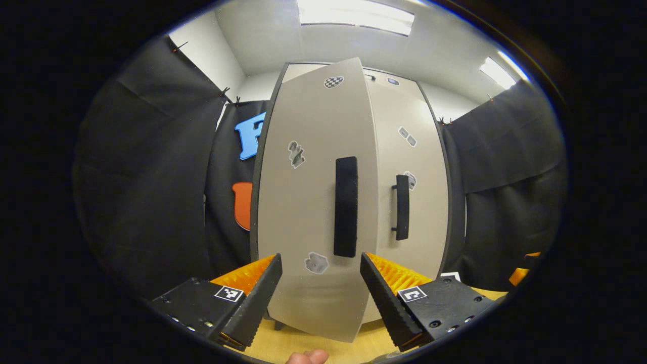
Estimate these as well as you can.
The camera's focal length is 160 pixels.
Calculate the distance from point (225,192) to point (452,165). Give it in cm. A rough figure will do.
154
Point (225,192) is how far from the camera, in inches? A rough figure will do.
33
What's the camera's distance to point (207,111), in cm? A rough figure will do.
73
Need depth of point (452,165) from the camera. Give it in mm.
907
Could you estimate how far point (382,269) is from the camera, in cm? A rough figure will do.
11
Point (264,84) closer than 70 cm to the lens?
No
